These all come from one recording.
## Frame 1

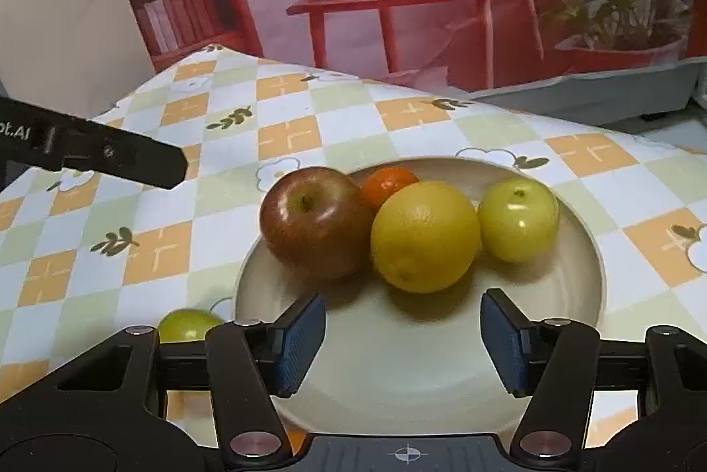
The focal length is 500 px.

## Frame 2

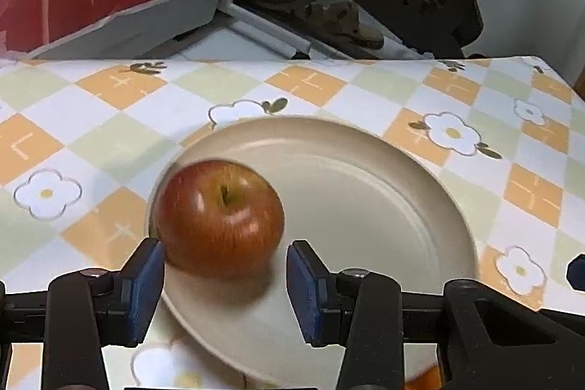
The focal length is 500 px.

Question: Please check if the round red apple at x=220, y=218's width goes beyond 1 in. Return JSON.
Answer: {"value": true}

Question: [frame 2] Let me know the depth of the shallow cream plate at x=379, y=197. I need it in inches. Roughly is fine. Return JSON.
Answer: {"value_in": 13}

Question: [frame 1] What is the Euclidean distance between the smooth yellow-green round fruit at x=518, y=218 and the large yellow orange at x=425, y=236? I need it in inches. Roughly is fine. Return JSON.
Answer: {"value_in": 2}

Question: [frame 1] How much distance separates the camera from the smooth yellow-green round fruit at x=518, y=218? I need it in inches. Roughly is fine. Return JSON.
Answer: {"value_in": 10}

